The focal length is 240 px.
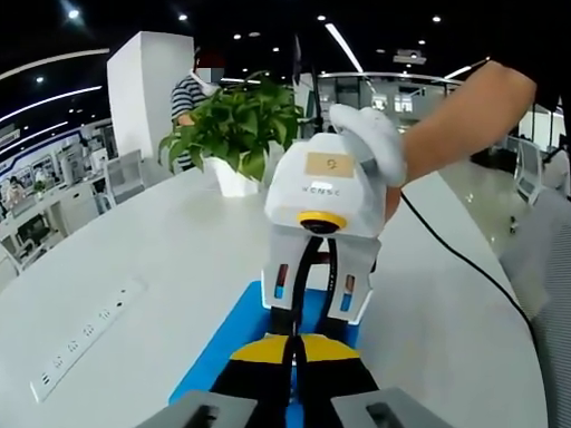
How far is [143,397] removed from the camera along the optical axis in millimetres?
156

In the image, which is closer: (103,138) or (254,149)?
(254,149)

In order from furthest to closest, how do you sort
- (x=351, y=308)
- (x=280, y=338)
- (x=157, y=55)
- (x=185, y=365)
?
(x=157, y=55) → (x=185, y=365) → (x=351, y=308) → (x=280, y=338)

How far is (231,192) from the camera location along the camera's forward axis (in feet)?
2.205

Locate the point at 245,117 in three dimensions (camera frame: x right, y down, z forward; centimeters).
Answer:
(-9.0, -21.9, 49.7)

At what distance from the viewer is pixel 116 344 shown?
21.7 centimetres

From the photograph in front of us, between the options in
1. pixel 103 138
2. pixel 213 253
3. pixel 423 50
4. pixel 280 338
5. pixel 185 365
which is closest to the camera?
pixel 280 338

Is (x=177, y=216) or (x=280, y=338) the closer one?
(x=280, y=338)

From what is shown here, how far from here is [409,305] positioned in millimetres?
248

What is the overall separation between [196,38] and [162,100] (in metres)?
1.678

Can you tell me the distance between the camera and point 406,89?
486.1 cm

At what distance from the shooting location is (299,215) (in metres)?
0.126

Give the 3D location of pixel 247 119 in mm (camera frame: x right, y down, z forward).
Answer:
(-86, -211, 493)

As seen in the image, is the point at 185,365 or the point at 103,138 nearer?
the point at 185,365

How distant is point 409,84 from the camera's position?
15.591 ft

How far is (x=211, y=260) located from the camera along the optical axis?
1.280 ft

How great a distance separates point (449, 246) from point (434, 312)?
16.7 cm

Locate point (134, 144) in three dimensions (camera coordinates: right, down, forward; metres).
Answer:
(-2.064, -0.984, 2.648)

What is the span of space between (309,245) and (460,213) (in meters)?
0.481

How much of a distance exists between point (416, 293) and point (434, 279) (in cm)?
4.6

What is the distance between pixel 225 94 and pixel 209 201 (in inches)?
12.75

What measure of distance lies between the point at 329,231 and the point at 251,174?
1.530 ft

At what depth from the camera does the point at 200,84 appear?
1274 millimetres
